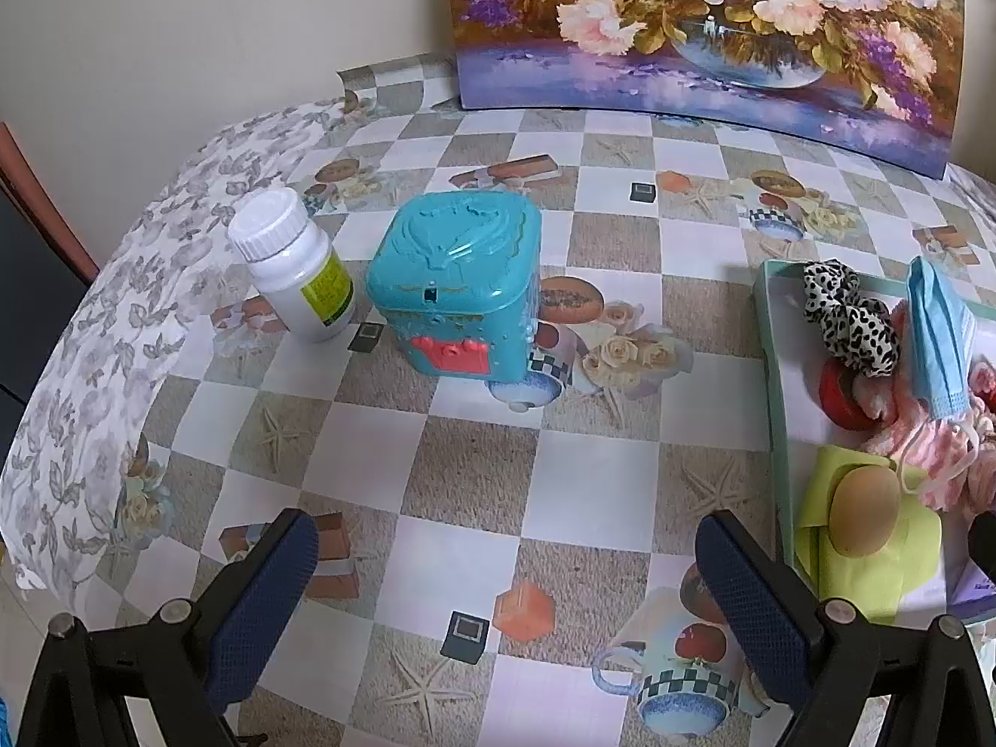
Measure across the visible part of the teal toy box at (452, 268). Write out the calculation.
Real size ≈ 10.3 cm
Endpoints: (450, 374), (454, 191)
Size in the image = sqrt((454 - 450)^2 + (374 - 191)^2) = 183 px
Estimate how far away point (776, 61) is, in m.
0.324
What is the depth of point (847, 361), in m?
0.210
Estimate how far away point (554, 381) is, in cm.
27.0
